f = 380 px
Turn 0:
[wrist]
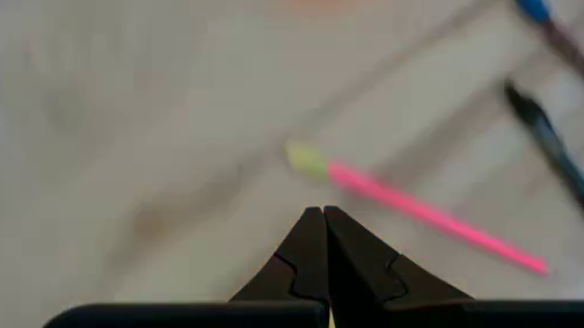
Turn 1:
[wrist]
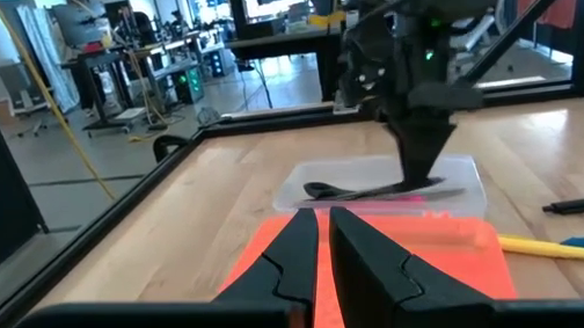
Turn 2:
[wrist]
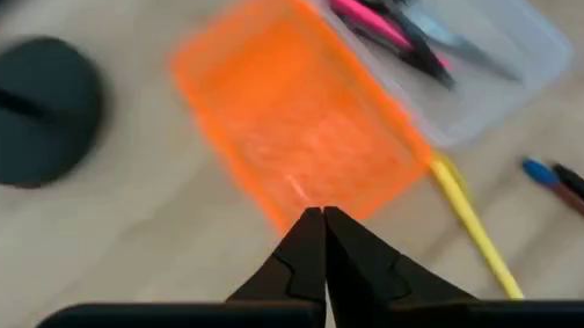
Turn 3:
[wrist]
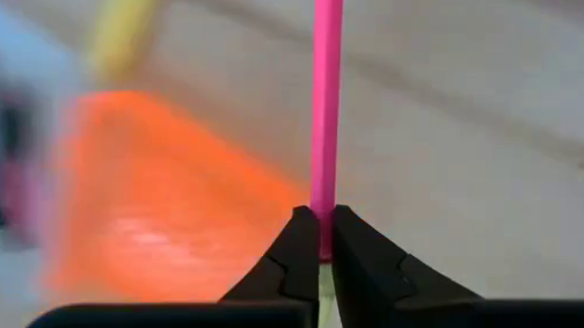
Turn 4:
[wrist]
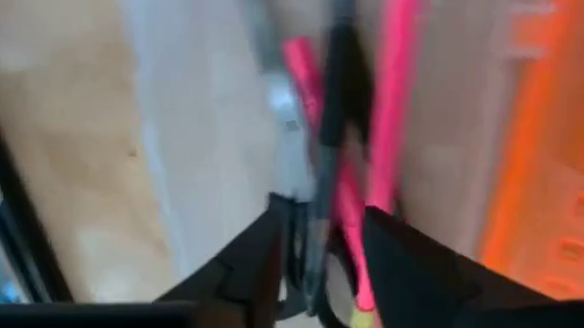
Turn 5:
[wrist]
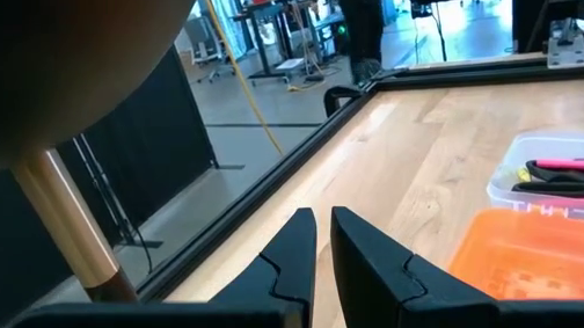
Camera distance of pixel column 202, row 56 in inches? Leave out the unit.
205.0
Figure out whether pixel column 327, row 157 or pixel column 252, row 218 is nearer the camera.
pixel column 252, row 218
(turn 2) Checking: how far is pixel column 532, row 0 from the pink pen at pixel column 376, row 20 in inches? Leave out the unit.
5.6
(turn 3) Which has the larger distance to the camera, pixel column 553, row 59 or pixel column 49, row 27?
pixel column 49, row 27
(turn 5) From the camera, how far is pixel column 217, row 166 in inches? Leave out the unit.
110.2
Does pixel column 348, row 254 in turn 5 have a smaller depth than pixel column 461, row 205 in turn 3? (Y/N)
Y.
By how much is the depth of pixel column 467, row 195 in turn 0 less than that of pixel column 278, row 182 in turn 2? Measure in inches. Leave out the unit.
3.3
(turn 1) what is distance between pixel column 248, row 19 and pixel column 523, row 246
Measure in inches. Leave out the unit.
45.9
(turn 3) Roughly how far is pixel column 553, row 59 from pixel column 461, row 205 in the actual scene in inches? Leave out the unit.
2.7
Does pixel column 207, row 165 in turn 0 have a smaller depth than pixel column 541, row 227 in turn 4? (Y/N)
N.
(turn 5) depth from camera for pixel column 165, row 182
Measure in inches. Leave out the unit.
97.1
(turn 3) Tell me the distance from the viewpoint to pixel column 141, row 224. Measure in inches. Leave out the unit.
9.1
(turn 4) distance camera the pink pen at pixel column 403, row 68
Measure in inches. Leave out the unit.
4.4
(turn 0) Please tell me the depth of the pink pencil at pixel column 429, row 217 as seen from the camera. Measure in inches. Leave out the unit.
9.0
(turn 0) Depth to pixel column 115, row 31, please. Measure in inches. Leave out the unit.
7.6
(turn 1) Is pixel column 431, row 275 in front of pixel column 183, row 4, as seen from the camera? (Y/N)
Y.
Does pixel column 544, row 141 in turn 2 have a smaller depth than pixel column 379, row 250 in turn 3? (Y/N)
N.
